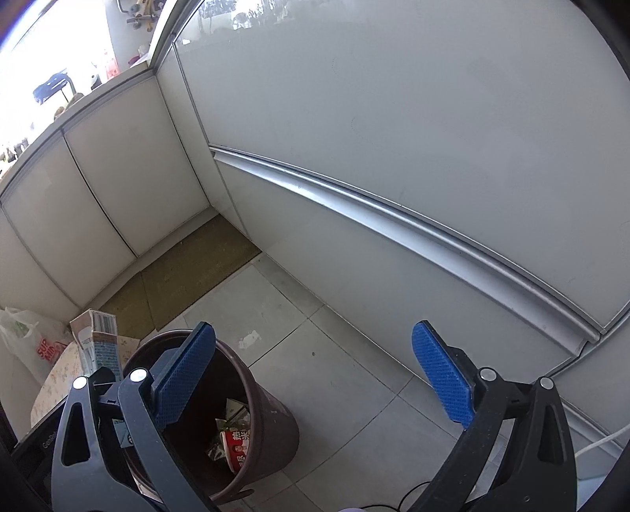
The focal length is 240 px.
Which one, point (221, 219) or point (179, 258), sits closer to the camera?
point (179, 258)

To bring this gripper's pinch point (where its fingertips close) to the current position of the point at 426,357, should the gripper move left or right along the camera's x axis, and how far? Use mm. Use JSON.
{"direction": "right", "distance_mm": 46}

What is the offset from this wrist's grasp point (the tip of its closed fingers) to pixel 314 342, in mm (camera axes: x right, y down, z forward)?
(-5, 169, 429)

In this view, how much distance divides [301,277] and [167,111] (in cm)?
77.3

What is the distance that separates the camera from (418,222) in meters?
0.185

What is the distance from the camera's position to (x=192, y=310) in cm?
69.4

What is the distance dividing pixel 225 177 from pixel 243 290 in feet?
1.119

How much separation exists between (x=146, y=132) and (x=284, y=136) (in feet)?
2.456

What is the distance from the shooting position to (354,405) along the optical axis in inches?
17.17

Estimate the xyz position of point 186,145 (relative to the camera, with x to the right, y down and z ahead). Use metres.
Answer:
(-0.453, -0.391, 0.703)

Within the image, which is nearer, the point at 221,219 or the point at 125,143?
the point at 125,143

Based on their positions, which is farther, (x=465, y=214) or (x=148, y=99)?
(x=148, y=99)

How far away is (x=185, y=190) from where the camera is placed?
0.855 metres

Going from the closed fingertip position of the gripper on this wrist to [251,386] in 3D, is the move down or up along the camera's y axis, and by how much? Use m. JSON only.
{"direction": "down", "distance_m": 0.106}

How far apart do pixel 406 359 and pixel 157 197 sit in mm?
969

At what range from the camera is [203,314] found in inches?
26.59

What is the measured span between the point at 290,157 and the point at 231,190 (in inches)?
13.71

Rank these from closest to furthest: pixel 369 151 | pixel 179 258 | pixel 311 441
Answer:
pixel 369 151
pixel 311 441
pixel 179 258

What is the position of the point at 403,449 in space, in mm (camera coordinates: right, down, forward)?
(175, 382, 345)

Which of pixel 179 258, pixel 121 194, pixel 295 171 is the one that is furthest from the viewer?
pixel 179 258

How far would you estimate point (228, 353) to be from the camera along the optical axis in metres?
0.262

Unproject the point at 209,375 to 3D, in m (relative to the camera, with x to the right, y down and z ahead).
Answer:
(-0.194, 0.216, 0.374)

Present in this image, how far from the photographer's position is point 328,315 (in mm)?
604

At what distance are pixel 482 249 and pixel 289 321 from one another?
534mm

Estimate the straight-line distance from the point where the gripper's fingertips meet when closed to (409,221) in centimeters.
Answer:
11.8

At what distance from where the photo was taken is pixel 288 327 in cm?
60.1

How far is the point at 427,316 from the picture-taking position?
0.249 meters
